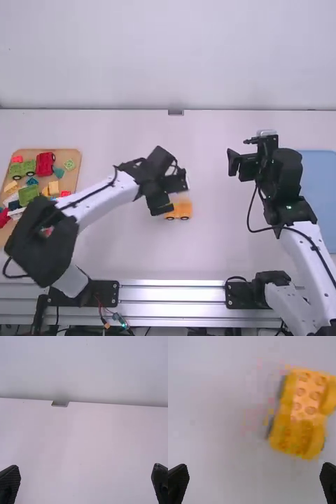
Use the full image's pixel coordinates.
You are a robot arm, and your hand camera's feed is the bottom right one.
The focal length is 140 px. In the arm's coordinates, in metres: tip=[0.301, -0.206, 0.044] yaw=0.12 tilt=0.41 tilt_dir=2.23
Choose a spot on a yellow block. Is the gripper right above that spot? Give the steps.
Yellow block: pixel (304, 411)
Going straight down, the gripper lands at: (267, 443)
Error right in the image ≈ 0.037 m
Error up in the image ≈ 0.040 m
Image right, in the arm's axes = (cos(yaw), sin(yaw)) = (cos(0.12), sin(0.12)) = (0.993, 0.120)
Image up, in the arm's axes = (-sin(yaw), cos(yaw)) = (-0.120, 0.993)
Move = error right × image right + error up × image up = 0.037 × (0.993, 0.120) + 0.040 × (-0.120, 0.993) = (0.032, 0.044) m
New position = tip + move = (0.301, -0.206) + (0.032, 0.044) = (0.333, -0.162) m
Distance to move = √(0.032² + 0.044²) = 0.054 m
Lined up (within 0.02 m)? 0.054 ≥ 0.02, so no
